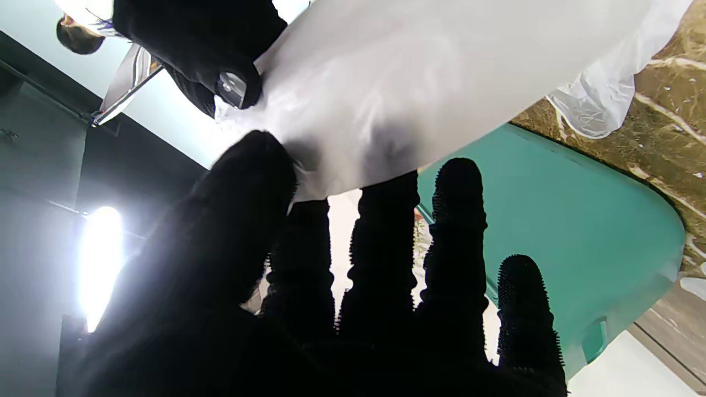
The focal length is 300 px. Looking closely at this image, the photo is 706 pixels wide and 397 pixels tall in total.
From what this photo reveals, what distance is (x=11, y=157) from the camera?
2.36m

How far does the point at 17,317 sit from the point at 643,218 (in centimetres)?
296.3

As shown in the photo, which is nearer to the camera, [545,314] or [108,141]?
[545,314]

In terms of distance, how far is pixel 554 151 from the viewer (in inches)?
11.09

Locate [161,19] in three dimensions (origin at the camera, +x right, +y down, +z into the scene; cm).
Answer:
(-8.4, -7.9, 12.8)

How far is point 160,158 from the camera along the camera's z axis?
319.3 cm

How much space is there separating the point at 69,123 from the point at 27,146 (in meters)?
0.47

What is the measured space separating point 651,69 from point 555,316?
0.553 feet

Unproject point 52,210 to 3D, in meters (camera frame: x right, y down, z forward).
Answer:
(-2.445, 0.060, 2.380)

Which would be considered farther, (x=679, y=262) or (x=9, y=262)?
(x=9, y=262)

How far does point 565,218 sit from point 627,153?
0.07 metres

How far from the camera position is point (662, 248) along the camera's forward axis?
225mm

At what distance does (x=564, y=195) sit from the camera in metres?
0.25

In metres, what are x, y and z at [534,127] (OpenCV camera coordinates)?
(0.184, -0.079, 0.313)

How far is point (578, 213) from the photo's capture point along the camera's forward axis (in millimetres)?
238

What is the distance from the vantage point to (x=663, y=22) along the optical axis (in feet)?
0.49

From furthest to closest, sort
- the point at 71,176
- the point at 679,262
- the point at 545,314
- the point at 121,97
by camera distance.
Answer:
1. the point at 71,176
2. the point at 121,97
3. the point at 679,262
4. the point at 545,314

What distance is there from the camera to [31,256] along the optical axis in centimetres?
211.4

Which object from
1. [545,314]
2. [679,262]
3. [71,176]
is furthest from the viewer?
[71,176]

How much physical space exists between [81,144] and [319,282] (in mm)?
3844

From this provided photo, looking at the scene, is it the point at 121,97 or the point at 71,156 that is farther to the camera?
the point at 71,156

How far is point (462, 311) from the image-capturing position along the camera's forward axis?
106 mm

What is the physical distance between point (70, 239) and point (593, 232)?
326.4 centimetres
